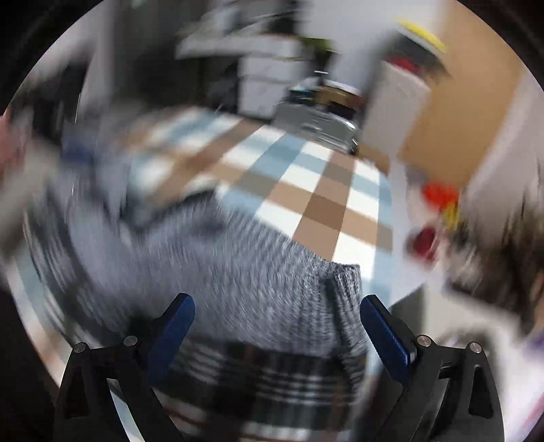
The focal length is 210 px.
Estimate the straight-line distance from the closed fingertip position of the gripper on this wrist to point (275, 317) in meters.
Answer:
0.109

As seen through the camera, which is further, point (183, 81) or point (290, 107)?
point (183, 81)

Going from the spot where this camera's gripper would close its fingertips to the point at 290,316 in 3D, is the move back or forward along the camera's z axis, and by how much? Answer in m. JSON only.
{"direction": "forward", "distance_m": 0.097}

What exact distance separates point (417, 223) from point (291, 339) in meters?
1.299

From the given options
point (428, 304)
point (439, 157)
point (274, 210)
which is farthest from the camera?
point (439, 157)

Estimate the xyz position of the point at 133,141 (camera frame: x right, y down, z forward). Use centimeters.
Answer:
(-40.5, -25.9, 44.0)

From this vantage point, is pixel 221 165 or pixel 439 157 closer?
pixel 221 165

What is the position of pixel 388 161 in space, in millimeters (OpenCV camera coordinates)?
(742, -492, 1225)

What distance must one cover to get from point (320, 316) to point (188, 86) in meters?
2.230

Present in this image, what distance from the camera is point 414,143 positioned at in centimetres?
146.0

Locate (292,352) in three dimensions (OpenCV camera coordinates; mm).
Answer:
(15, 130, 204)

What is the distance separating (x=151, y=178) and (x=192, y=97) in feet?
6.097

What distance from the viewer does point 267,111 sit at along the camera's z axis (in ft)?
4.599

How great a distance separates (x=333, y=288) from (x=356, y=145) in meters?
1.269

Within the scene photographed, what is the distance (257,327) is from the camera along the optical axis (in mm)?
213

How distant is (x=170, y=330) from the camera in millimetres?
84

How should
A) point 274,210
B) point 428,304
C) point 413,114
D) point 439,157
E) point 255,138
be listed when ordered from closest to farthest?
point 428,304, point 274,210, point 255,138, point 413,114, point 439,157

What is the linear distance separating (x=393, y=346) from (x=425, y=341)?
0.051 feet

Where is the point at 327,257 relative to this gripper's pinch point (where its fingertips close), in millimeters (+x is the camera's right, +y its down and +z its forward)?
(74, 0, 187)

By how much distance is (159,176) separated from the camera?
368 millimetres

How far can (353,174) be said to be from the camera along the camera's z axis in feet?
1.522

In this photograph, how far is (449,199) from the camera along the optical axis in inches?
49.39

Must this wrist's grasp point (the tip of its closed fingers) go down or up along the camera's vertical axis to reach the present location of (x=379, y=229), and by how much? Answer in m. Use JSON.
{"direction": "up", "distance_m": 0.045}

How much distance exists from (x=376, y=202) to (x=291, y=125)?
975 mm

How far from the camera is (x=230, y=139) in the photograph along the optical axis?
1.579 ft

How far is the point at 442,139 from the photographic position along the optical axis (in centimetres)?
128.7

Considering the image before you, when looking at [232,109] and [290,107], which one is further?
[232,109]
